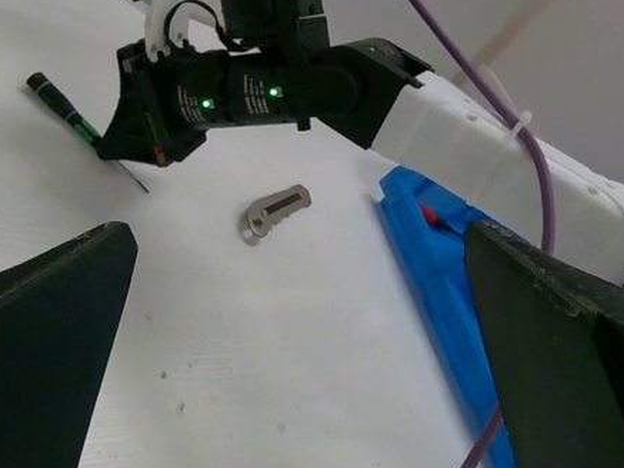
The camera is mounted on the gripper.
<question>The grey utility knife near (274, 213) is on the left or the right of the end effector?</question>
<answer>My answer: left.</answer>
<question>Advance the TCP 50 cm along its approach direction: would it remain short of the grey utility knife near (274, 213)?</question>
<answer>Nope</answer>
